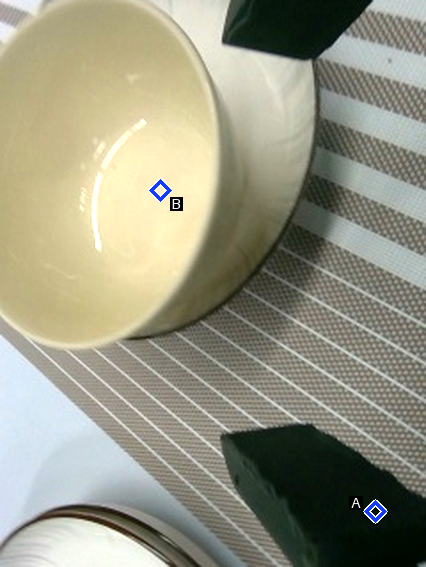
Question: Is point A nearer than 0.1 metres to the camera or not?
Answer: yes

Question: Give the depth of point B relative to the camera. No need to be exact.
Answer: 0.19 metres

